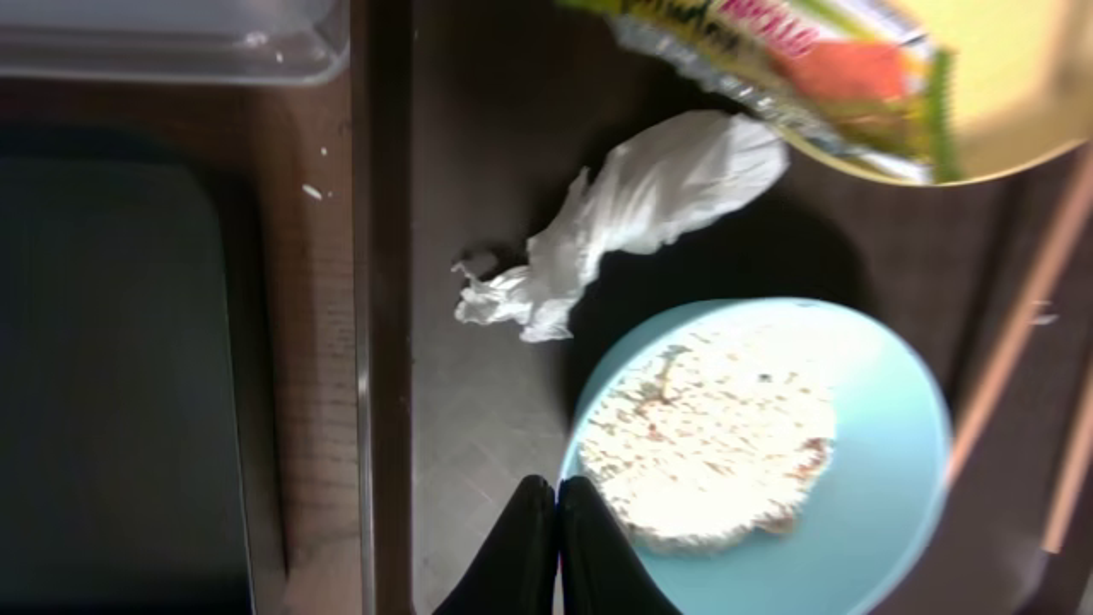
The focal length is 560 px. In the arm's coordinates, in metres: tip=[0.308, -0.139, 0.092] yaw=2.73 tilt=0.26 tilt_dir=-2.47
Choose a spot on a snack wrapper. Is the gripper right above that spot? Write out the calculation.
Snack wrapper: at (832, 65)
Where the gripper would land: (512, 340)
Error right in the image ≈ 0.093 m
Error up in the image ≈ 0.089 m
Image right, in the arm's axes = (cos(yaw), sin(yaw)) = (cos(2.73), sin(2.73)) = (-0.916, 0.400)
Image up, in the arm's axes = (-sin(yaw), cos(yaw)) = (-0.400, -0.916)
Move = error right * image right + error up * image up = 0.093 * (-0.916, 0.400) + 0.089 * (-0.400, -0.916) = (-0.121, -0.044) m
Target = tip + move = (0.308, -0.139) + (-0.121, -0.044) = (0.187, -0.183) m
Distance to move = sqrt((-0.121)^2 + (-0.044)^2) = 0.129 m
Lined up (within 0.02 m)? 0.129 >= 0.02, so no
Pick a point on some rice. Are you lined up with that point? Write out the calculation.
Rice: at (707, 441)
Where the gripper would land: (512, 340)
Error right in the image ≈ 0.067 m
Error up in the image ≈ -0.034 m
Image right, in the arm's axes = (cos(yaw), sin(yaw)) = (cos(2.73), sin(2.73)) = (-0.916, 0.400)
Image up, in the arm's axes = (-sin(yaw), cos(yaw)) = (-0.400, -0.916)
Move = error right * image right + error up * image up = 0.067 * (-0.916, 0.400) + (-0.034) * (-0.400, -0.916) = (-0.048, 0.058) m
Target = tip + move = (0.308, -0.139) + (-0.048, 0.058) = (0.260, -0.081) m
Distance to move = sqrt((-0.048)^2 + 0.058^2) = 0.075 m
Lined up (within 0.02 m)? 0.075 >= 0.02, so no
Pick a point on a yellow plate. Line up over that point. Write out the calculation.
Yellow plate: at (1018, 41)
Where the gripper would land: (512, 340)
Error right in the image ≈ 0.166 m
Error up in the image ≈ 0.102 m
Image right, in the arm's axes = (cos(yaw), sin(yaw)) = (cos(2.73), sin(2.73)) = (-0.916, 0.400)
Image up, in the arm's axes = (-sin(yaw), cos(yaw)) = (-0.400, -0.916)
Move = error right * image right + error up * image up = 0.166 * (-0.916, 0.400) + 0.102 * (-0.400, -0.916) = (-0.193, -0.027) m
Target = tip + move = (0.308, -0.139) + (-0.193, -0.027) = (0.115, -0.166) m
Distance to move = sqrt((-0.193)^2 + (-0.027)^2) = 0.195 m
Lined up already (within 0.02 m)? 0.195 >= 0.02, so no
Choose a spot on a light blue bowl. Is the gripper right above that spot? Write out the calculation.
Light blue bowl: at (822, 571)
Where the gripper would land: (512, 340)
Error right in the image ≈ 0.102 m
Error up in the image ≈ -0.072 m
Image right, in the arm's axes = (cos(yaw), sin(yaw)) = (cos(2.73), sin(2.73)) = (-0.916, 0.400)
Image up, in the arm's axes = (-sin(yaw), cos(yaw)) = (-0.400, -0.916)
Move = error right * image right + error up * image up = 0.102 * (-0.916, 0.400) + (-0.072) * (-0.400, -0.916) = (-0.065, 0.107) m
Target = tip + move = (0.308, -0.139) + (-0.065, 0.107) = (0.243, -0.032) m
Distance to move = sqrt((-0.065)^2 + 0.107^2) = 0.125 m
Lined up (within 0.02 m)? 0.125 >= 0.02, so no
